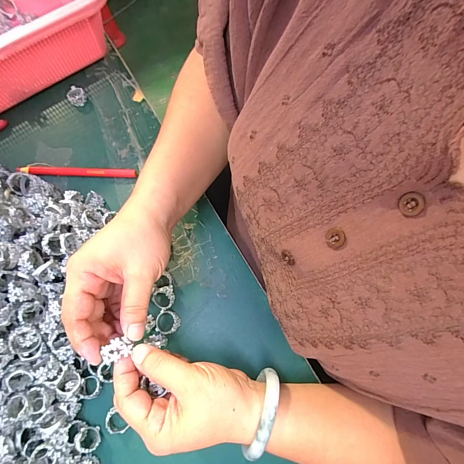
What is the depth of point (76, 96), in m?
0.36
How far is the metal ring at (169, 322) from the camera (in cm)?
30.0
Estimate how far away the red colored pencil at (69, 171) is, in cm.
34.1
